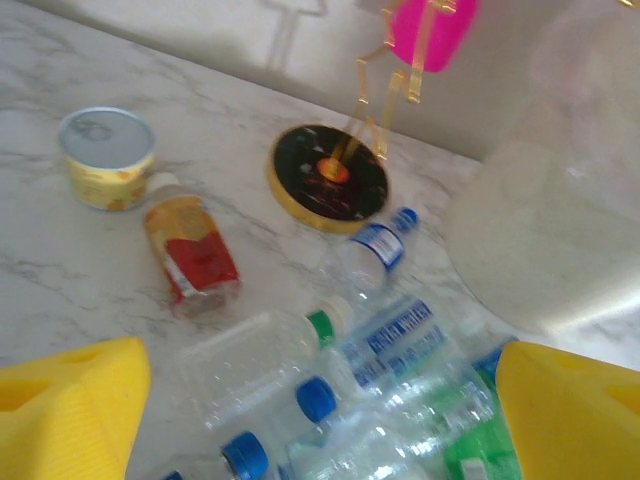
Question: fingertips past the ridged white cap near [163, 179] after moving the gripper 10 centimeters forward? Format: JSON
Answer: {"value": false}

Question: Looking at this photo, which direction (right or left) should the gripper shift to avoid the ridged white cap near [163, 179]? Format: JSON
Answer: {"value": "right"}

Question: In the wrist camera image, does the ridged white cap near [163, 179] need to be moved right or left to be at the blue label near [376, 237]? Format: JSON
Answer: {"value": "right"}

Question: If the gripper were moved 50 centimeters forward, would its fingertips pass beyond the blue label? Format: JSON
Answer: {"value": true}

